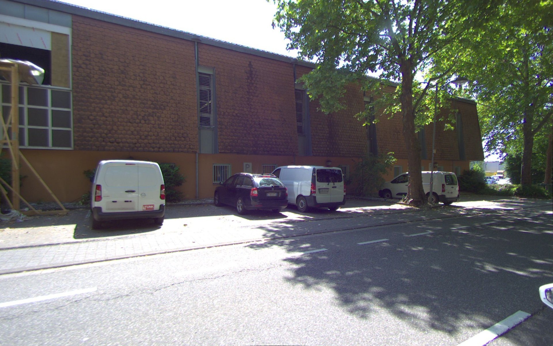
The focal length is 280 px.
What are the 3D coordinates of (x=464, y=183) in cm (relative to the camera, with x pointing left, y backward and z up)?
(-1640, -2507, -70)

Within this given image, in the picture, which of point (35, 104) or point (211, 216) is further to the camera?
point (35, 104)

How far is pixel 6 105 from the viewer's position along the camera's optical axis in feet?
33.2

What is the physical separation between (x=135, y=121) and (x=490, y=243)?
12.6 m

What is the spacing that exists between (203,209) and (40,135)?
21.5ft

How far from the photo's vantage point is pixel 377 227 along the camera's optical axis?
829cm

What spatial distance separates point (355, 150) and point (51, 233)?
51.7 feet

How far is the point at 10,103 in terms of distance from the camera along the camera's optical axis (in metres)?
8.70

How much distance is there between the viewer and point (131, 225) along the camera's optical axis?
7892 millimetres

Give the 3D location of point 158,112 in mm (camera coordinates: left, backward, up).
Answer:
(5221, -12296, 2587)

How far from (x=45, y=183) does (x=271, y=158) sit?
10111 millimetres

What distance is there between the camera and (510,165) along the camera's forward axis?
3915 centimetres

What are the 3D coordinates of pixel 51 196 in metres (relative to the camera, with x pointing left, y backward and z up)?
(7.48, -9.33, -0.69)

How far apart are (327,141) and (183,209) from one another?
9.46 m

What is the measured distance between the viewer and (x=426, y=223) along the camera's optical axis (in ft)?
29.8

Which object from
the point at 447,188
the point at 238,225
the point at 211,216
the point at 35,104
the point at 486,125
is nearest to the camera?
the point at 238,225

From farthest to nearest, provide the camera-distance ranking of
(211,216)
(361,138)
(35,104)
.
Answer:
1. (361,138)
2. (35,104)
3. (211,216)

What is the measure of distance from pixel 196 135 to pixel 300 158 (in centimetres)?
655

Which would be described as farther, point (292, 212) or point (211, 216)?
point (292, 212)

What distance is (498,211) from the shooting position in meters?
12.6

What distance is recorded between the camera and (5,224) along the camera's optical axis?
25.9 feet

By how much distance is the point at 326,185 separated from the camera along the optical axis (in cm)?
1125

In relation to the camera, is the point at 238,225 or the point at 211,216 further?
the point at 211,216
